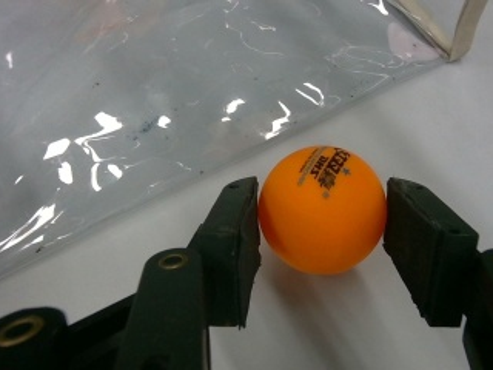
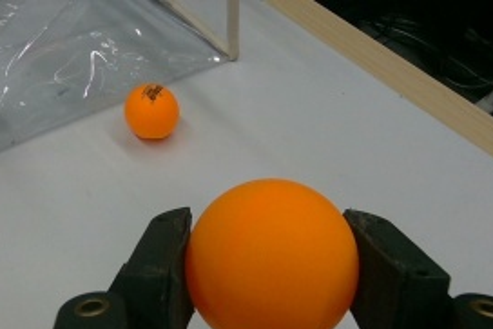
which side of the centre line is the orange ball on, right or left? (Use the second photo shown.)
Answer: left
